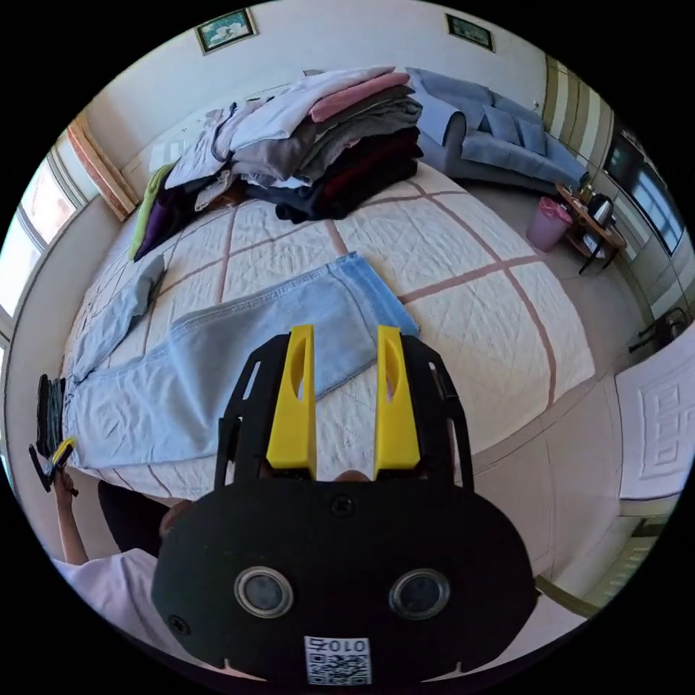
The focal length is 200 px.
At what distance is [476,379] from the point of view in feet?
0.48

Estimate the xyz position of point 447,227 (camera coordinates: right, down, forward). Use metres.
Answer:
(0.131, -0.165, 0.216)

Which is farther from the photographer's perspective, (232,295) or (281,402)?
(232,295)

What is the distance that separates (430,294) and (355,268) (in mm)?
79

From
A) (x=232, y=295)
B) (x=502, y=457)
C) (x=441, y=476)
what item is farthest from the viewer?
(x=232, y=295)

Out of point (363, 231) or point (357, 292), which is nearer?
point (357, 292)

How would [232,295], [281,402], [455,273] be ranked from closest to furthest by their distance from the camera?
[281,402] → [455,273] → [232,295]

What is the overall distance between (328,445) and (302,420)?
9.8cm

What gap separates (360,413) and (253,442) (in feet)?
0.35

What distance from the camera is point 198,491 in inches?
6.09

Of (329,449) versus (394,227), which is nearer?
(329,449)

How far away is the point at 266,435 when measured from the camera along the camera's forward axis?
6.6 centimetres

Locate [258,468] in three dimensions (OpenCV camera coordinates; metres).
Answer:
(-0.029, 0.037, 0.056)

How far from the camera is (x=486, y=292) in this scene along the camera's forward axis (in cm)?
17.2

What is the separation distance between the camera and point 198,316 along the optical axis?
0.567ft

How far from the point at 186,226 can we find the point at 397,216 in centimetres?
51.9

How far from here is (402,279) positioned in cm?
19.2

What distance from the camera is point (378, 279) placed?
186 millimetres

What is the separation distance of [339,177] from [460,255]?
0.19 m

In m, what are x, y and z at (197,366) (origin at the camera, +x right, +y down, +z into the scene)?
(-0.154, 0.013, 0.174)

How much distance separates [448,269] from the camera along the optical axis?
0.617 ft

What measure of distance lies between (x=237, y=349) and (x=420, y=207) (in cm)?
30.7

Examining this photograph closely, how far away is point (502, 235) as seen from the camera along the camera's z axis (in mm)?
202
